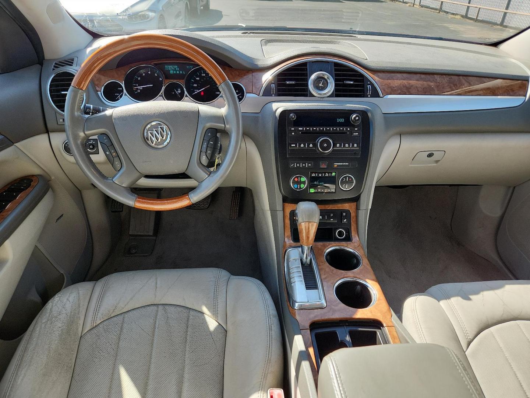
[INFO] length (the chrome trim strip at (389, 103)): 72 centimetres
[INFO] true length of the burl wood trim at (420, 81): 71 centimetres
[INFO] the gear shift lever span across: 4 centimetres
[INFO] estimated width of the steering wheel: 36 centimetres
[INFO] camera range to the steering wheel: 89 centimetres
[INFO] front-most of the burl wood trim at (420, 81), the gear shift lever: the gear shift lever
